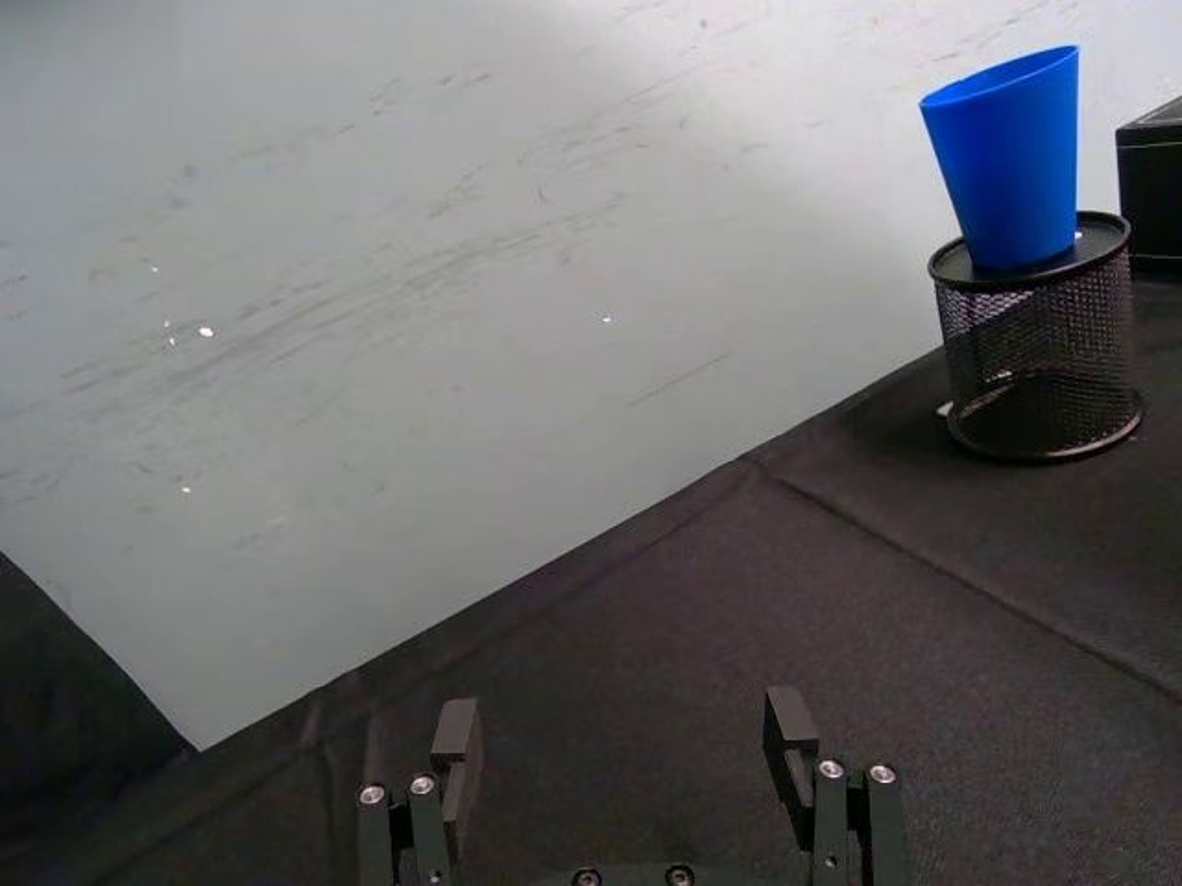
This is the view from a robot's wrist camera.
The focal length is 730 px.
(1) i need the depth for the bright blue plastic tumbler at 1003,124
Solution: 30.3 centimetres
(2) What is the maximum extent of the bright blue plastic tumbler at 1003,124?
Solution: 9.3 centimetres
